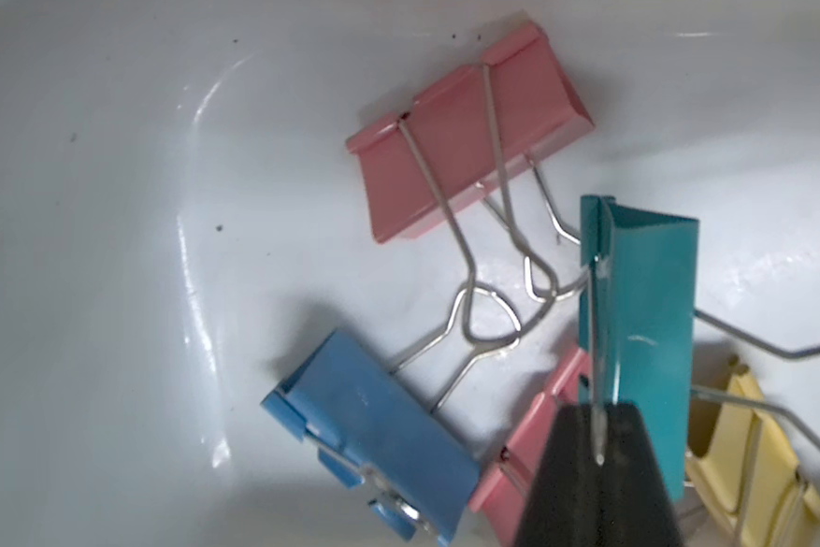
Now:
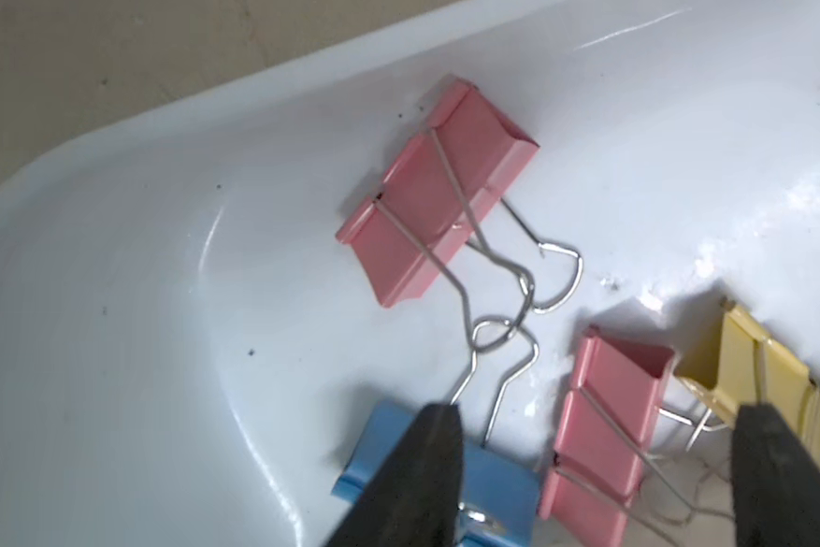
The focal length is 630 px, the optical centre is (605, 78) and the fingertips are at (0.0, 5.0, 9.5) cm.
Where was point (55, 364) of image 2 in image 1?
[1, 181]
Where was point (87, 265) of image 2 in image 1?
[68, 82]
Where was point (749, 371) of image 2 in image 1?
[741, 445]
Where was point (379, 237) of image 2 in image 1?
[391, 160]
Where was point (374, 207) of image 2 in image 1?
[396, 126]
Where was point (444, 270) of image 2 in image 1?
[451, 219]
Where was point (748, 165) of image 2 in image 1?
[809, 229]
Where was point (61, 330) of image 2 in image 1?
[18, 146]
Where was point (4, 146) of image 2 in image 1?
out of view
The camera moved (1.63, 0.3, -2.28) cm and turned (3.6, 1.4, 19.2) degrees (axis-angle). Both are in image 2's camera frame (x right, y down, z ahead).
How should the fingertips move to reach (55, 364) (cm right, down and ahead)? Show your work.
Match in image 1: (1, 181)
Lens distortion: small, but non-square pixels can throw off triangulation
Estimated depth ≈ 12.3 cm
Right of the camera ≈ -10.8 cm
Down from the camera ≈ 5.3 cm
From the fingertips = (right, down, depth) - fingertips = (-10.8, 5.3, 12.3) - (0.0, 5.0, 9.5) = (-10.8, 0.3, 2.8) cm
Is that point where the fingertips would close? no
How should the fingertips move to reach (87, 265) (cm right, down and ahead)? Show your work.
Match in image 1: (68, 82)
Lens distortion: small, but non-square pixels can throw off triangulation
Estimated depth ≈ 13.1 cm
Right of the camera ≈ -10.8 cm
Down from the camera ≈ 3.7 cm
From the fingertips = (right, down, depth) - fingertips = (-10.8, 3.7, 13.1) - (0.0, 5.0, 9.5) = (-10.8, -1.3, 3.6) cm
Is that point where the fingertips would close? no
